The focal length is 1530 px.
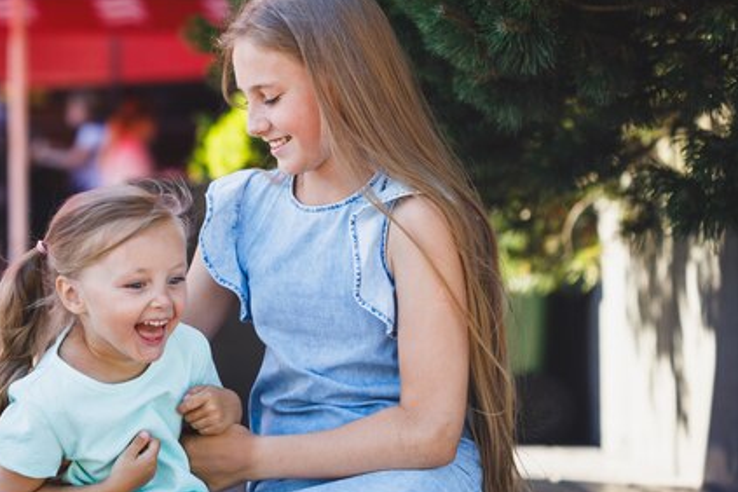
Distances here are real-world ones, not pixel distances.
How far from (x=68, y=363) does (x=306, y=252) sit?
0.44m

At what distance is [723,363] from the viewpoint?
13.7 ft

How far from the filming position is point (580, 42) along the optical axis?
2884 millimetres

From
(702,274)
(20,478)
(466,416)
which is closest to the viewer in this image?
(20,478)

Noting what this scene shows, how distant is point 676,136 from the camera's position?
148 inches

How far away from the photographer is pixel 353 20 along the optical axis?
95.2 inches

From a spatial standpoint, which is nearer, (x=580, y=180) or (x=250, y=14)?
(x=250, y=14)

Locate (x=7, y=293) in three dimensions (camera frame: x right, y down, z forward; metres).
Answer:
(-0.57, 0.08, 2.40)

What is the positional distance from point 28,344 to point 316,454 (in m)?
0.49

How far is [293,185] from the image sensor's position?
8.60 ft

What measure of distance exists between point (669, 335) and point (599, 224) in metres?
0.86

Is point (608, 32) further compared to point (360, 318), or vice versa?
point (608, 32)

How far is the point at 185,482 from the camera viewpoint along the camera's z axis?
231cm

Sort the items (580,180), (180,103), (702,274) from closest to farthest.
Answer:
(580,180)
(702,274)
(180,103)

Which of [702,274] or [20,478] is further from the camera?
[702,274]

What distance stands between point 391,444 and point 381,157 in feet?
1.49

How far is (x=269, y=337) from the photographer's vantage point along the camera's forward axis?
255 centimetres

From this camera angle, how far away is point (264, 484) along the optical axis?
2.51m

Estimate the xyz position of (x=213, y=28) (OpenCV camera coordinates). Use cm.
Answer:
(-40, -56, 392)

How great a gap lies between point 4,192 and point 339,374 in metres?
7.92

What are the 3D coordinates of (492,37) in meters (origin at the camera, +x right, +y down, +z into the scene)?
(0.21, -0.36, 2.66)

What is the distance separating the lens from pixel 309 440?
234cm

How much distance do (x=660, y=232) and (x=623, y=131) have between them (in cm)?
29
